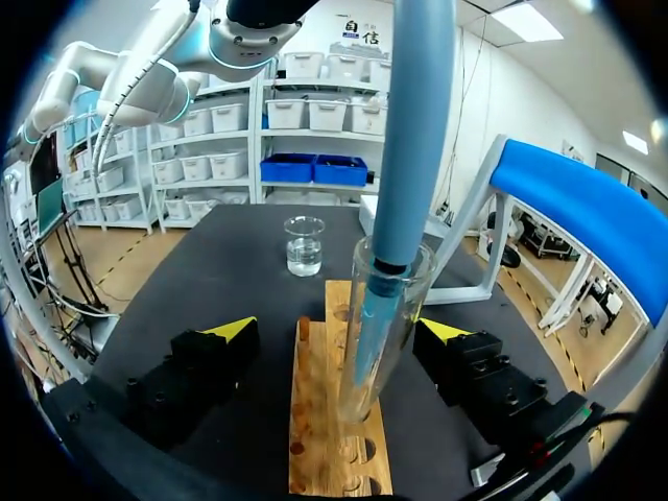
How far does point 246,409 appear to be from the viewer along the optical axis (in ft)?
0.534

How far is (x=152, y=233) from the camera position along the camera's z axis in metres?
1.822

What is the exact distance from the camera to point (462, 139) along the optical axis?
2.033 metres

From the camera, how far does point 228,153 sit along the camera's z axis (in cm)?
155.6

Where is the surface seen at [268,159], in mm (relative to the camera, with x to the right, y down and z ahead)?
(-622, -755, 1794)

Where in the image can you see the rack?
[326,450]

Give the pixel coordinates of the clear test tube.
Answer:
(375, 346)

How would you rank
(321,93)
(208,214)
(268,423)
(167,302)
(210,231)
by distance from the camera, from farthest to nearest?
(321,93)
(208,214)
(210,231)
(167,302)
(268,423)

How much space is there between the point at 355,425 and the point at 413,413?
11.7 centimetres

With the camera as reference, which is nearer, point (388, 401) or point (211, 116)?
point (388, 401)

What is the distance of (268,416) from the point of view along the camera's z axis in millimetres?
161

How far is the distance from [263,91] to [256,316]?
1.730 m

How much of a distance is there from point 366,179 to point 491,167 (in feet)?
5.418

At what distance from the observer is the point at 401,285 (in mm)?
64

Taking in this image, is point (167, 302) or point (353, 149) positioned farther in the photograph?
point (353, 149)

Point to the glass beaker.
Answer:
(304, 245)

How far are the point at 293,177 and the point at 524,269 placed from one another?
8.524ft

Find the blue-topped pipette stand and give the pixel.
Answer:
(585, 208)

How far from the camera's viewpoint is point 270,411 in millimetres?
166

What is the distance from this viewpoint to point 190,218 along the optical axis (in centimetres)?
189.7

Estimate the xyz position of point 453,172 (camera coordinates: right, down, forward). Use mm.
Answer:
(1341, -832, 2231)
